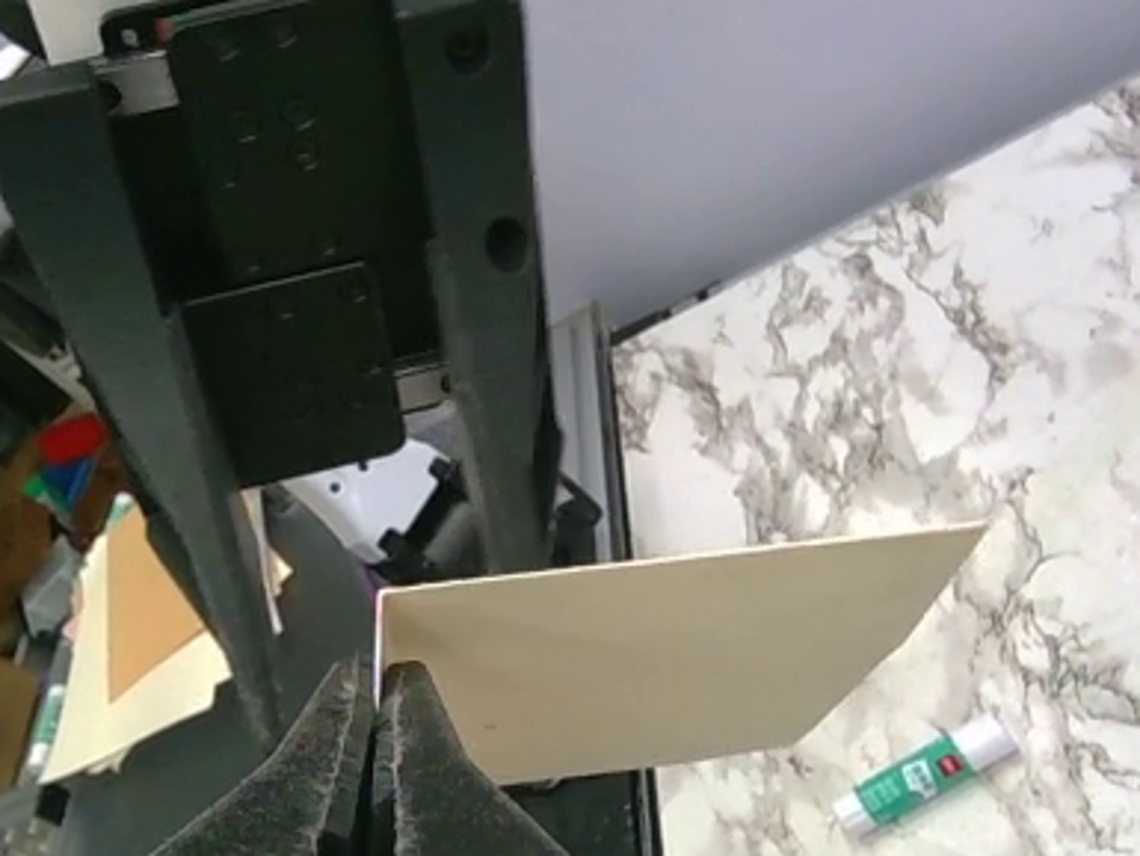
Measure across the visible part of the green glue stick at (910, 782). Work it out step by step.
Actual size ≈ 8.1 cm
Opposite edges: (839, 822), (1005, 730)
Apparent size = √((1005 - 839)² + (822 - 730)²) = 190 px
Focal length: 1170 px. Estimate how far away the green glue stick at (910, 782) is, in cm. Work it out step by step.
Distance from the camera = focal length × actual size / apparent size = 1170 × 8.1 / 190 = 49.9 cm
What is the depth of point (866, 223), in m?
0.749
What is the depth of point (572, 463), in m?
0.796
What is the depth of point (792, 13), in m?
0.706
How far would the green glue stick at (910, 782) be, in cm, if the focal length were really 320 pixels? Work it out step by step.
Distance from the camera = focal length × actual size / apparent size = 320 × 8.1 / 190 = 13.6 cm
